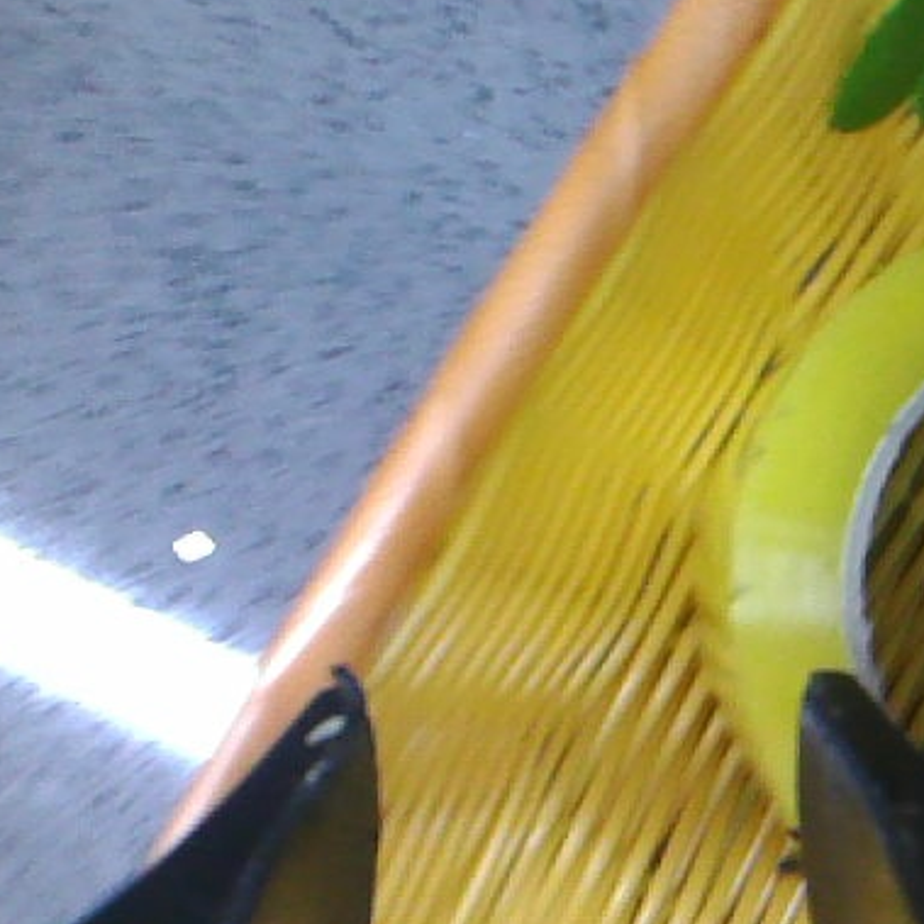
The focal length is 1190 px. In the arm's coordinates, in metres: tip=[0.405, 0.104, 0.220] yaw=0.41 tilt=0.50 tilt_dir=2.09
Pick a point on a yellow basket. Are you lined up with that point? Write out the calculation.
Yellow basket: at (593, 893)
Where the gripper would land: (607, 697)
Error right in the picture ≈ -0.004 m
Error up in the picture ≈ -0.032 m
Picture right, in the arm's axes = (cos(yaw), sin(yaw)) = (cos(0.41), sin(0.41)) = (0.917, 0.399)
Picture up, in the arm's axes = (-sin(yaw), cos(yaw)) = (-0.399, 0.917)
Move = error right × picture right + error up × picture up = -0.004 × (0.917, 0.399) + (-0.032) × (-0.399, 0.917) = (0.009, -0.031) m
Goal = tip + move = (0.405, 0.104) + (0.009, -0.031) = (0.414, 0.073) m
Length of the move = √(0.009² + (-0.031)²) = 0.032 m
Lined up (within 0.02 m)? 0.032 ≥ 0.02, so no
